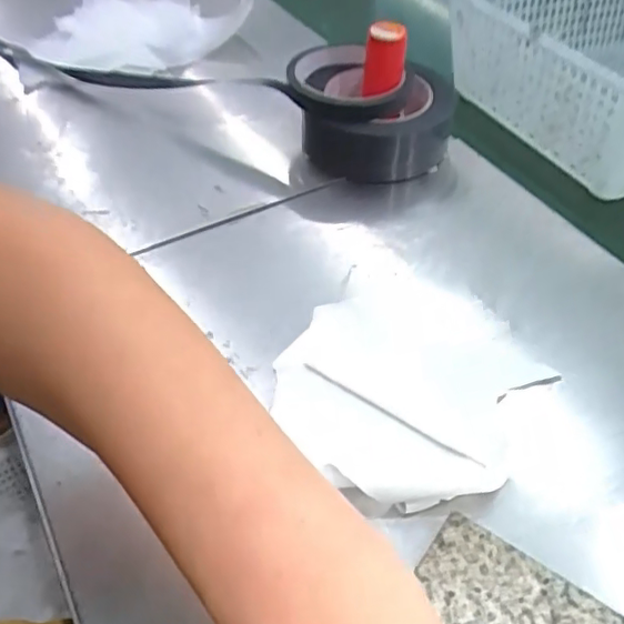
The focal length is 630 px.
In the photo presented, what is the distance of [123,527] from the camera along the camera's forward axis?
313mm

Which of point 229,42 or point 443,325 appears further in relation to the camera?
point 229,42

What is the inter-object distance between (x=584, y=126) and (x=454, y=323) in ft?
0.846

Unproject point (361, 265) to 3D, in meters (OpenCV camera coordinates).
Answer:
(0.034, -0.032, 0.438)

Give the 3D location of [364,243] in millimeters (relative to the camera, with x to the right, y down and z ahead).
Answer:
(39, -50, 464)

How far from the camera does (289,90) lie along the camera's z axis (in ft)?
1.674

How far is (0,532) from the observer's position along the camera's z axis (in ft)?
3.365

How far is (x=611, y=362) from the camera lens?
386mm

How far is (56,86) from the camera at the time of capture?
0.646 m

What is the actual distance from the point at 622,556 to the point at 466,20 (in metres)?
0.517

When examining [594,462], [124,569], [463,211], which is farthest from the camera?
[463,211]

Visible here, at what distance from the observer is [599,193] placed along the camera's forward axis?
1.819 ft

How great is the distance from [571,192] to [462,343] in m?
0.279

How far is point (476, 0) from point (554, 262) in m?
0.329

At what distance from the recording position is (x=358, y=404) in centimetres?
35.8

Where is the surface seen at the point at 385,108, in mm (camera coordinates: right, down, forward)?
(57, -158, 487)

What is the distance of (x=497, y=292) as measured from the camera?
42.2cm

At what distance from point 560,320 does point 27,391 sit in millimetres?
318

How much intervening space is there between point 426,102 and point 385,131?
5.0 centimetres

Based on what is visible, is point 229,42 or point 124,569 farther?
point 229,42

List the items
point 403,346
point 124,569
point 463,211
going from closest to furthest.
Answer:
point 124,569 < point 403,346 < point 463,211

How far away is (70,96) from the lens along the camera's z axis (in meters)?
0.612

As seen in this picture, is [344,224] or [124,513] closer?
[124,513]
